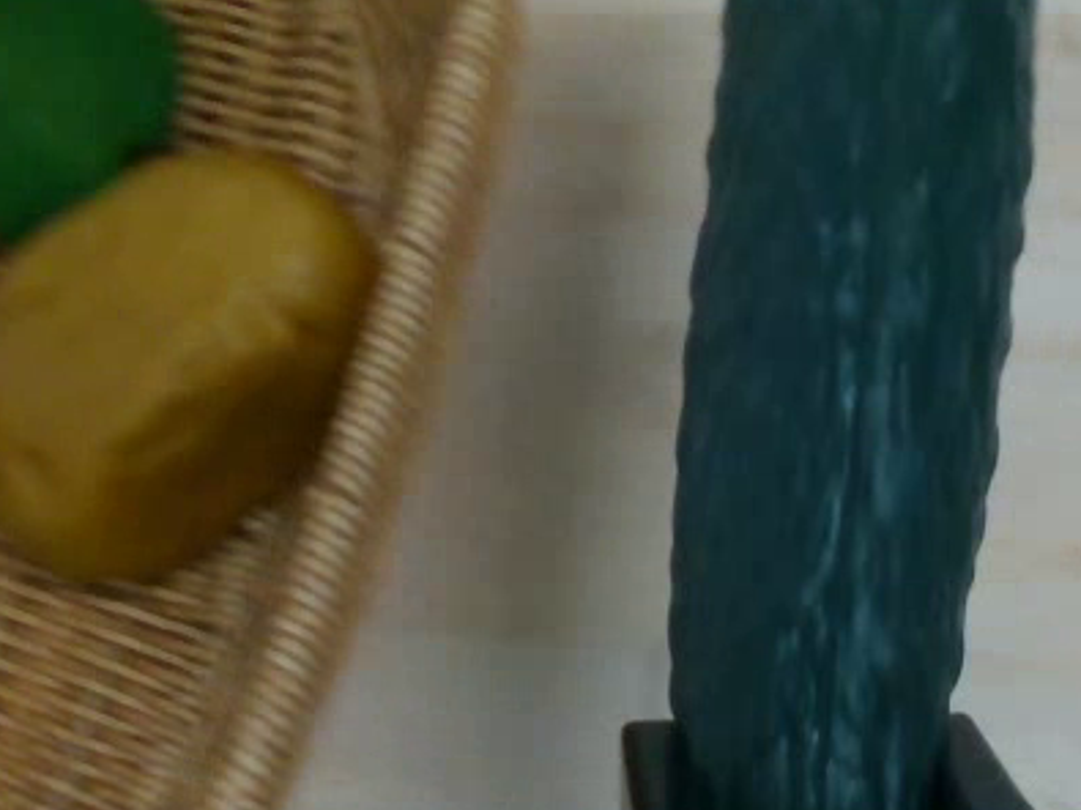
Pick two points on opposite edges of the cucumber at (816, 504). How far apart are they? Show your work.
Physical span ~ 3.1 cm
Edge pixels: (680, 491), (982, 521)
Apparent span = sqrt((982 - 680)**2 + (521 - 491)**2) = 303 px
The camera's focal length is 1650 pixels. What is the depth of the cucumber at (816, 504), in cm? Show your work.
Distance = focal length * physical span / apparent span = 1650 * 3.1 / 303 = 16.9 cm
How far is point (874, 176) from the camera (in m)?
0.162
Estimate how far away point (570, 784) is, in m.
0.342
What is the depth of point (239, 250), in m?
0.314
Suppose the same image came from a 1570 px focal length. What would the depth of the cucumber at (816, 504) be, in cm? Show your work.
Distance = focal length * physical span / apparent span = 1570 * 3.1 / 303 = 16.1 cm
